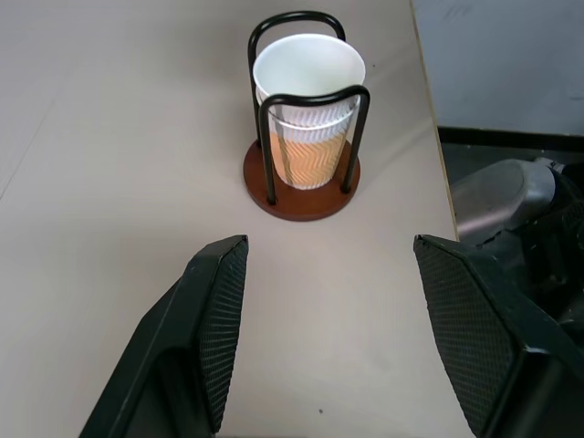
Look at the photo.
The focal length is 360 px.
Please report the distance between the lens and the holder at <307, 101>. Report lengths in inches. Number only.
8.1
Is the gap between the camera and point <333, 425> smaller than 4 inches?
Nope.
Say how far point <22, 339> is from the holder at <307, 101>. Report lengths in inches. Number only.
10.2
How far does the camera sit from point <139, 102>? Report lengths in inches. Number only.
14.3
the depth at point <349, 386>? Report lengths in inches. Number only.
9.5
